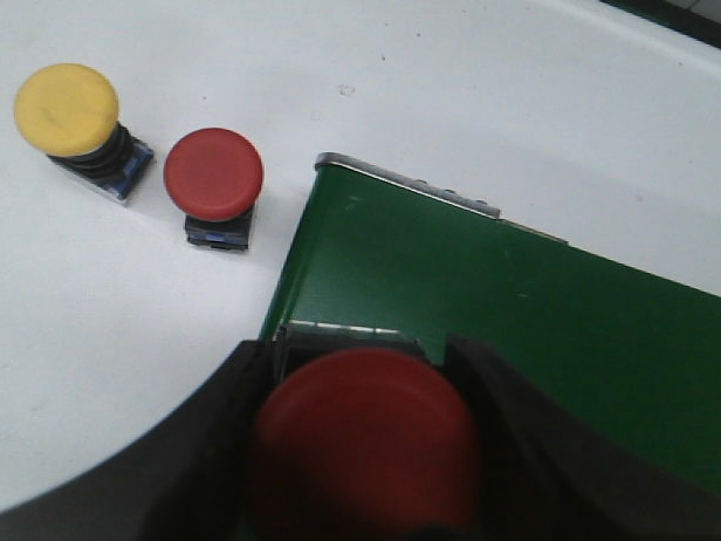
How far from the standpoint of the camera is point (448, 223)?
0.791 feet

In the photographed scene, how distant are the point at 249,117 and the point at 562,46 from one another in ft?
0.637

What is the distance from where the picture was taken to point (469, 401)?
110 millimetres

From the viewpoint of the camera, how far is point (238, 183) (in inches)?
8.89

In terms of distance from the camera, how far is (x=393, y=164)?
1.040 ft

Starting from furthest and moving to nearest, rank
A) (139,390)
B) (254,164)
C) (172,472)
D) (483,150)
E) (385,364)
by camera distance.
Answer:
(483,150) → (139,390) → (254,164) → (385,364) → (172,472)

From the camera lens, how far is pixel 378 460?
0.303 ft

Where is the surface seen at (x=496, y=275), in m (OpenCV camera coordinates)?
(0.057, 0.002, 0.240)

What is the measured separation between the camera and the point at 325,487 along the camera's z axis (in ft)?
0.302

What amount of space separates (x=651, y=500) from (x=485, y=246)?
17.9 centimetres

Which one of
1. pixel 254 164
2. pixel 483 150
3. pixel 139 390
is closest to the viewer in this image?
pixel 254 164

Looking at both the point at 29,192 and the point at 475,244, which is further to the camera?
the point at 29,192

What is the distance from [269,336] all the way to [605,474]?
16.6cm

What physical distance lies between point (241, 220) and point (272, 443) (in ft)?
0.584

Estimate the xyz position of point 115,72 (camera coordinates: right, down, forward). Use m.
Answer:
(-0.130, -0.105, 0.302)

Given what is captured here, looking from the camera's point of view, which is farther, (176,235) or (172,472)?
(176,235)

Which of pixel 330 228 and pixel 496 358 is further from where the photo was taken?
pixel 330 228

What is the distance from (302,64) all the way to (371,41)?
0.143 ft

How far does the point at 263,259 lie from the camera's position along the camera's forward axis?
298 millimetres

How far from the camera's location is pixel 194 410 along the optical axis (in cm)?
9.2

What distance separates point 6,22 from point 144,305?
6.59 inches

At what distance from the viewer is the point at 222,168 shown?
0.226 metres

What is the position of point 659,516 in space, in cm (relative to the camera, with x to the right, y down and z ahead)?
(3.2, 2.7, 6.4)
